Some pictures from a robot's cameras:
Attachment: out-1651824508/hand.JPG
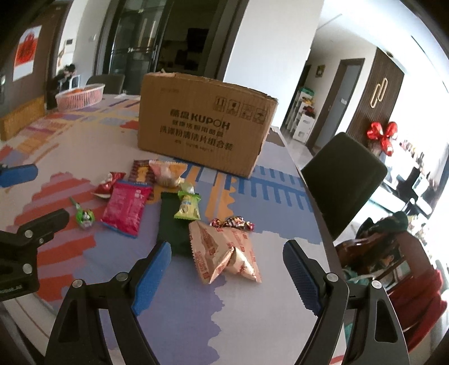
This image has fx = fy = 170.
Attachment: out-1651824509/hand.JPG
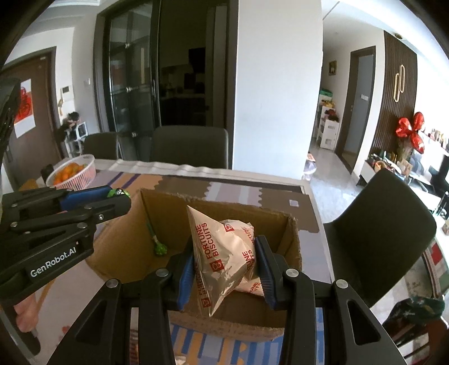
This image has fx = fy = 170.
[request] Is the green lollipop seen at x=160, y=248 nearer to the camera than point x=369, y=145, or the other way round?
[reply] The green lollipop seen at x=160, y=248, I think.
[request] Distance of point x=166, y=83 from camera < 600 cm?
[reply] Yep.
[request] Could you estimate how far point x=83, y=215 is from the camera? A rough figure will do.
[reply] Estimated at 8 cm.
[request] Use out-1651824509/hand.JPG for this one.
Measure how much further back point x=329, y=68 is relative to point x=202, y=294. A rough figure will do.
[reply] Roughly 261 cm.
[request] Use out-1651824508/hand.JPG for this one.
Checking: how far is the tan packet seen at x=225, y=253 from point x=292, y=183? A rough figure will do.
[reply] Around 26 cm, point to point.
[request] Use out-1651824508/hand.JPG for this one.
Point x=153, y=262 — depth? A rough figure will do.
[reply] Maybe 8 cm.
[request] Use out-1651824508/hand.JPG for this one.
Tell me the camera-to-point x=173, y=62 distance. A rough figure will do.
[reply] It's 277 cm away.
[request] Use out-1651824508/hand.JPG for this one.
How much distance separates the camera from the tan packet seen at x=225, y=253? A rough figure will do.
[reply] About 15 cm.
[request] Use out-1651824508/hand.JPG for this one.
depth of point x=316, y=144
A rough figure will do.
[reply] It's roughly 320 cm from the lens.
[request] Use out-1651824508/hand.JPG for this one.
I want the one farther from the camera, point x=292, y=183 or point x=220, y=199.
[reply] Point x=292, y=183 is more distant.
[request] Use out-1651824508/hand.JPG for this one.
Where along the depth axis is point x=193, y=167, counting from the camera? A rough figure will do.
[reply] Roughly 31 cm from the viewpoint.
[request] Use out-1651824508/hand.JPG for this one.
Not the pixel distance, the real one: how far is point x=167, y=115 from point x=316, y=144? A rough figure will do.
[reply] About 366 cm apart.
